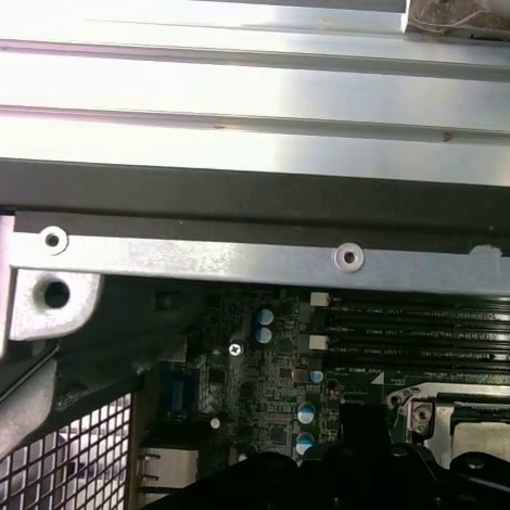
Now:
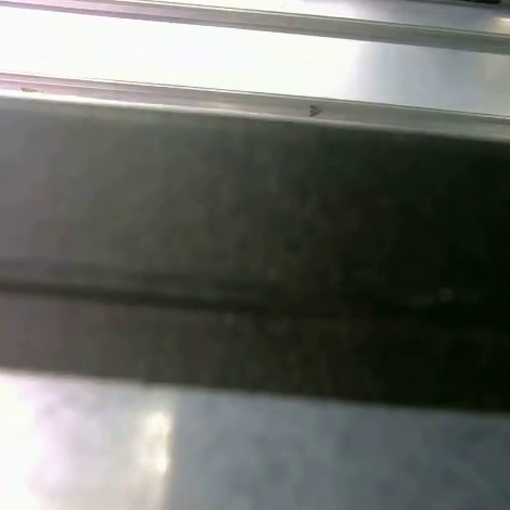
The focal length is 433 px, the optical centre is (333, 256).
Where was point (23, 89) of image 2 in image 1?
[215, 127]
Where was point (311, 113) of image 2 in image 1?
[445, 139]
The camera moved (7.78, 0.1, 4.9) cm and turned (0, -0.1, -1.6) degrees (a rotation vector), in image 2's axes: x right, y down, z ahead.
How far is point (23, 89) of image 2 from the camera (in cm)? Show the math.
In image 1: (215, 127)
Lens distortion: too large to triangulate
Depth ≈ 19.9 cm
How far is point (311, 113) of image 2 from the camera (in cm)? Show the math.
In image 1: (445, 139)
Lens distortion: small
Corrected for the turn = (445, 139) rotated by (0, 0.1, 1.6) degrees = (449, 142)
Disparity in x = 449 − 311 = 138 px
Pixels from centre = 449 − 333 = 116 px
Depth = (focal length × move right − pixels from centre × move ahead) / disparity = (433 × 7.78 − 116 × 4.9) / 138 = (3368.74 − 568.4) / 138 = 2800.34 / 138 = 20.3 cm
